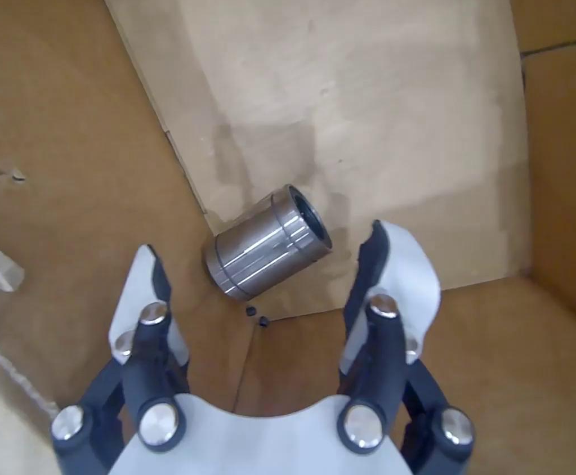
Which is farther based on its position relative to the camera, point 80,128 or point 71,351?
point 80,128

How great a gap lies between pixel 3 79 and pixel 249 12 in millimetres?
127

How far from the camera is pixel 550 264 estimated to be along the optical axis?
0.559ft

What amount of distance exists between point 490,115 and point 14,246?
238mm

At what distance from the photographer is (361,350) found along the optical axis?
7.9cm

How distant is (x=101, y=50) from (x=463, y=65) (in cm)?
20.5

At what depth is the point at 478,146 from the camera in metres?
0.17

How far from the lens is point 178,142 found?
0.606ft

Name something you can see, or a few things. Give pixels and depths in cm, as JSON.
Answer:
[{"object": "steel cylinder", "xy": [266, 249], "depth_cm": 16.2}]

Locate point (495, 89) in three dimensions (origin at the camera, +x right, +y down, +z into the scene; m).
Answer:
(0.121, -0.086, 0.156)

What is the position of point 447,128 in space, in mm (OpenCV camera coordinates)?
(97, -67, 167)

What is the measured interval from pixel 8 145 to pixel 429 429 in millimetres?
157

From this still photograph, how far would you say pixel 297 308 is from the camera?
233 mm

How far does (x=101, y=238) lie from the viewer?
0.11 metres

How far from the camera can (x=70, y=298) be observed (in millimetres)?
91

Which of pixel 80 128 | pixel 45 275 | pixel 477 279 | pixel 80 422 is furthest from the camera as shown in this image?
pixel 477 279

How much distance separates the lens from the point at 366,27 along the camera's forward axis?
15.0cm

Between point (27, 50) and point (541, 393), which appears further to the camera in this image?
point (541, 393)
